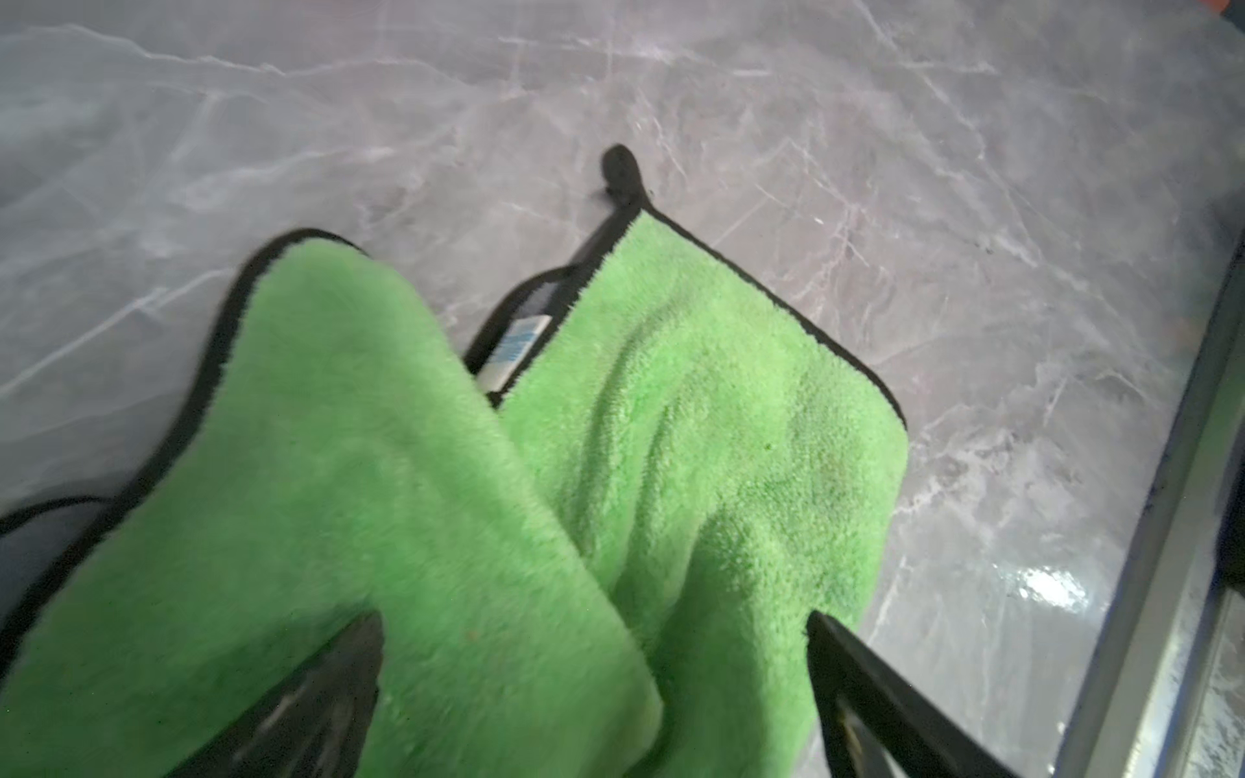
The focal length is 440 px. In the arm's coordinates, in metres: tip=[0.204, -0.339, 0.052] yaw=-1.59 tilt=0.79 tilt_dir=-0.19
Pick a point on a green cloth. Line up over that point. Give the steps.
Green cloth: pixel (594, 546)
Spot straight below the gripper: (596, 629)
Error right in the picture ~ 0.003 m
Error up in the picture ~ 0.017 m
Picture right, in the arm's axes = (cos(yaw), sin(yaw)) = (cos(-1.59), sin(-1.59)) = (-0.019, -1.000)
Picture up, in the arm's axes = (-sin(yaw), cos(yaw)) = (1.000, -0.019)
Move = error right * picture right + error up * picture up = 0.003 * (-0.019, -1.000) + 0.017 * (1.000, -0.019) = (0.017, -0.003) m
Target = tip + move = (0.204, -0.339) + (0.017, -0.003) = (0.221, -0.342) m
Distance to move = sqrt(0.017**2 + (-0.003)**2) = 0.017 m
Already lined up (within 0.02 m)? 0.017 < 0.02, so yes
